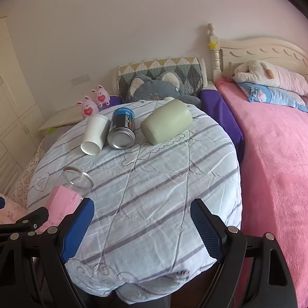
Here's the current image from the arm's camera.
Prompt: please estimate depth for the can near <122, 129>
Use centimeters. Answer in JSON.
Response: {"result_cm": 30.7}

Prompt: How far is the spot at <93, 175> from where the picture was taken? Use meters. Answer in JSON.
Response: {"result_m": 0.292}

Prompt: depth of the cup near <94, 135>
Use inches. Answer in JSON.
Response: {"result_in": 12.8}

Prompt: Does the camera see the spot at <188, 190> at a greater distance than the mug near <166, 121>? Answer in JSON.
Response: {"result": false}

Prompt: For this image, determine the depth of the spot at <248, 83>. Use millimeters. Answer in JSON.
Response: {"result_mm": 777}

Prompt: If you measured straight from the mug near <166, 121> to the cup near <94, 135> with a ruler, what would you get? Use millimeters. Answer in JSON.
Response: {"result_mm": 169}

